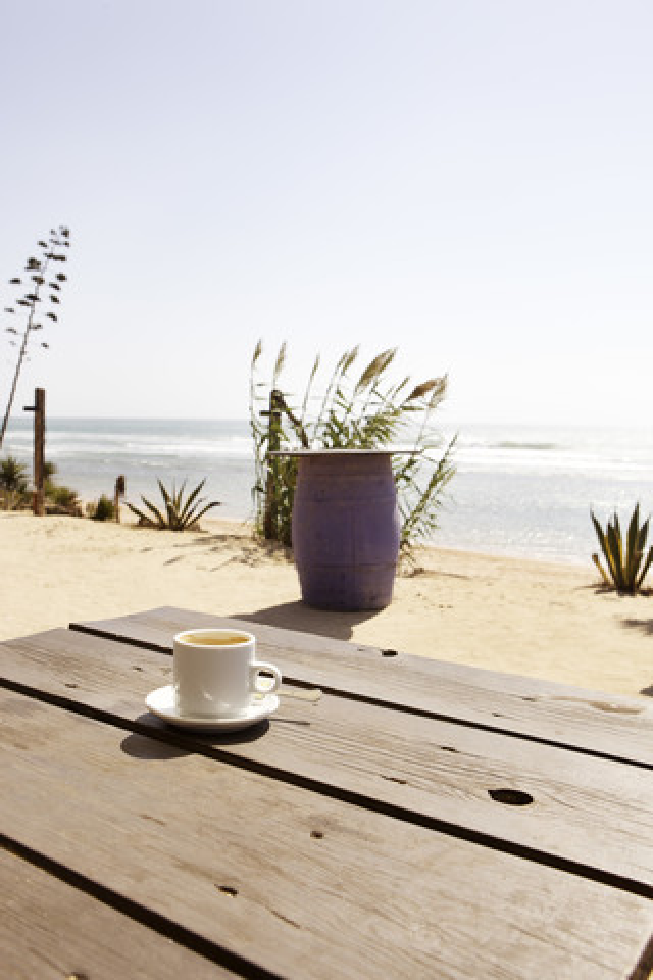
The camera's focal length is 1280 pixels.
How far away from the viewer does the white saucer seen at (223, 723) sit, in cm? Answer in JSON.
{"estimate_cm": 119.3}

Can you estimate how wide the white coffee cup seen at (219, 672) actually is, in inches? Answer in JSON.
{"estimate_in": 3.3}

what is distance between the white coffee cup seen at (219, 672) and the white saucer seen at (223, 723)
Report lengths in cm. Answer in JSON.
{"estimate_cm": 4.7}

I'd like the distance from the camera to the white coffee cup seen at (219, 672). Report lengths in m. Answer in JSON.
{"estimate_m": 1.202}

